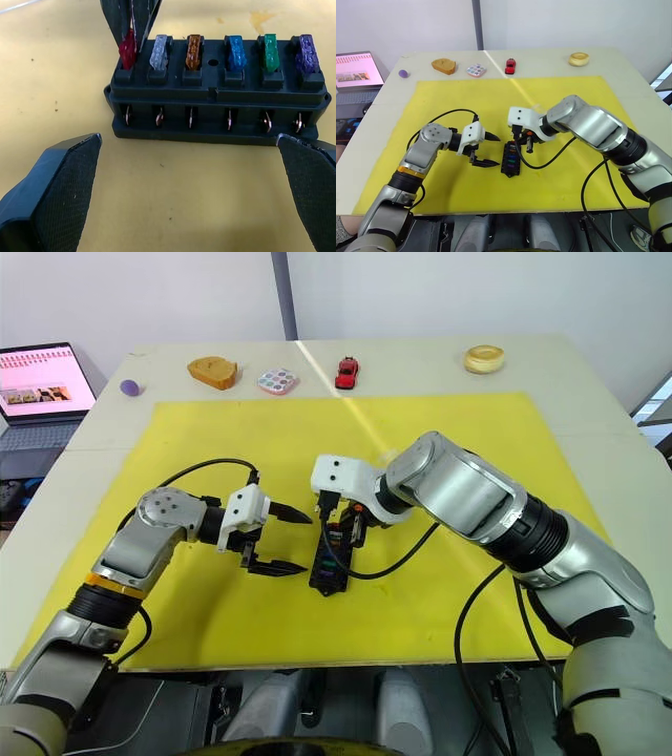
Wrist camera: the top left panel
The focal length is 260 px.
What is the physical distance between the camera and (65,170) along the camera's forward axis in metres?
0.069

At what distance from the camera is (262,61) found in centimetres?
11.1

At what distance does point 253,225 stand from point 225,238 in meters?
0.012

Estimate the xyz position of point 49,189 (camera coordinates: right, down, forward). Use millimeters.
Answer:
(-28, 15, 61)

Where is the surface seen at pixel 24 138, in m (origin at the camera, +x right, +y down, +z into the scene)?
(-0.072, 0.006, 0.129)

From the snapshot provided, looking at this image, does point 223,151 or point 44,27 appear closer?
point 223,151

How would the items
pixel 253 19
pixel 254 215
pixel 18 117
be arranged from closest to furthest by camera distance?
pixel 254 215, pixel 18 117, pixel 253 19

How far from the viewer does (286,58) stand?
0.116m

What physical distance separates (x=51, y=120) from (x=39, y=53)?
5.8 cm

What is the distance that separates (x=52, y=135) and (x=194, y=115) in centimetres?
7.2

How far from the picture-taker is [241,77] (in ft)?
0.348

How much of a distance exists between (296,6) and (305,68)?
11.3 centimetres

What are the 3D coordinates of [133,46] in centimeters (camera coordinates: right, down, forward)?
(-1.5, -3.4, 11.1)

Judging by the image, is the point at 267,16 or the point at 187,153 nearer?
the point at 187,153

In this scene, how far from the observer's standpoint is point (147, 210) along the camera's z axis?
10.7cm

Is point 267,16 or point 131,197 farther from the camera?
point 267,16

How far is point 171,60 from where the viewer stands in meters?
0.118

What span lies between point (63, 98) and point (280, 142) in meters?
0.113

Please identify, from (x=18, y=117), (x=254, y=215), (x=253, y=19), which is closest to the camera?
(x=254, y=215)

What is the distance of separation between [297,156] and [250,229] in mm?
34

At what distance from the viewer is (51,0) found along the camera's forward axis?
0.202 metres

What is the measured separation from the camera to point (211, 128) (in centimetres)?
12.0

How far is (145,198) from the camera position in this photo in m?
0.111
